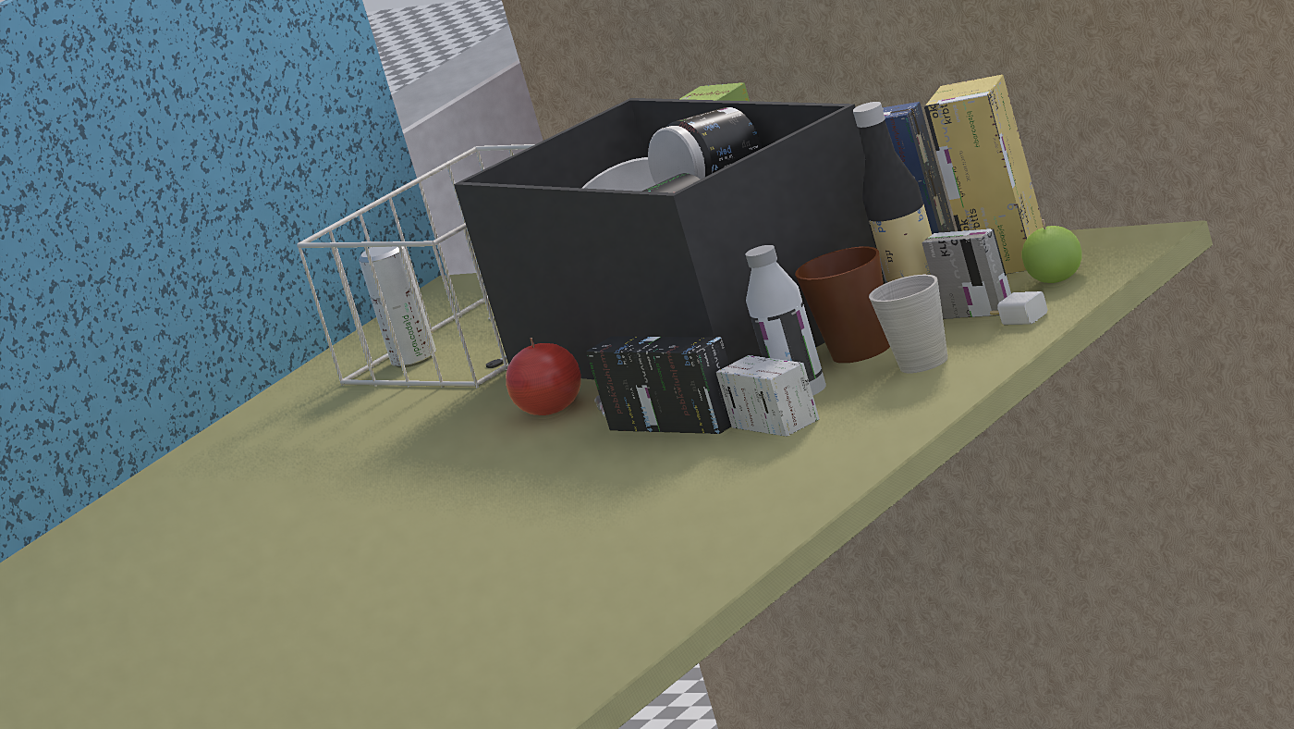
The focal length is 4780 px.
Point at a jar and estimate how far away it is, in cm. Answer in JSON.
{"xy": [701, 144], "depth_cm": 508.0}
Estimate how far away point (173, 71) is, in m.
5.341
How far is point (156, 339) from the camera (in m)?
5.301
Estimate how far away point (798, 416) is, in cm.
476.3
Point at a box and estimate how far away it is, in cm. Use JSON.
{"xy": [661, 383], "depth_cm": 485.3}
